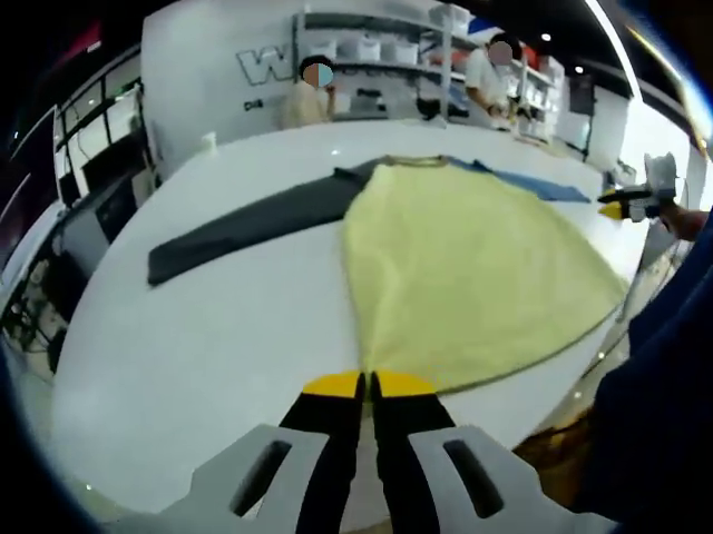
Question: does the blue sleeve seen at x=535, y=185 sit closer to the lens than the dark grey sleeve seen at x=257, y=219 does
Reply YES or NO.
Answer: NO

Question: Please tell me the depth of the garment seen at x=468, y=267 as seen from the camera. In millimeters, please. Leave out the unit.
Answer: 204

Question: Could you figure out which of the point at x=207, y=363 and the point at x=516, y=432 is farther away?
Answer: point at x=207, y=363

